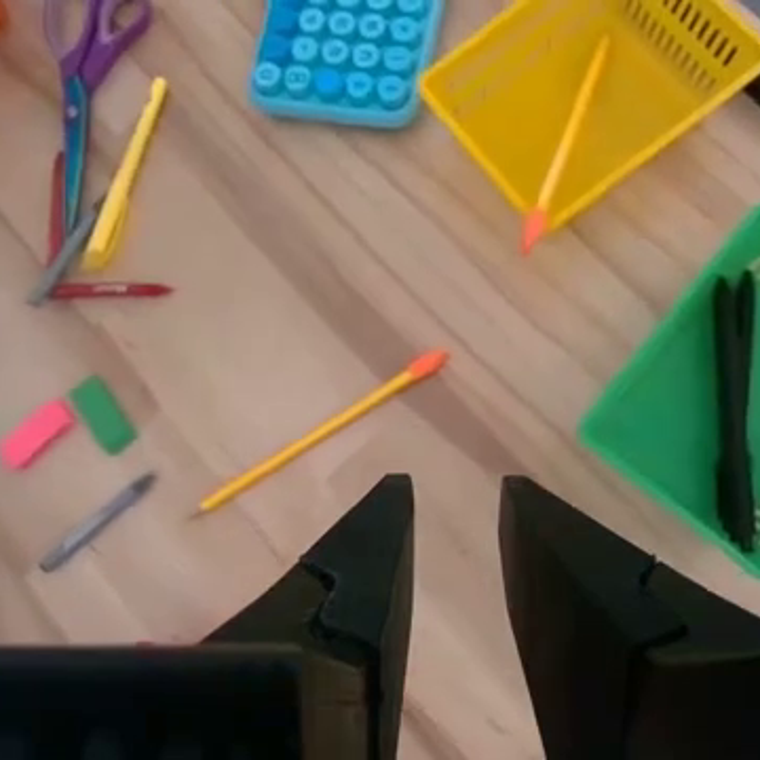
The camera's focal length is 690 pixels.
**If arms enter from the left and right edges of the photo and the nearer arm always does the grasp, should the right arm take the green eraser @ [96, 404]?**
no

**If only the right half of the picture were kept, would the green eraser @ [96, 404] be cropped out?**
yes

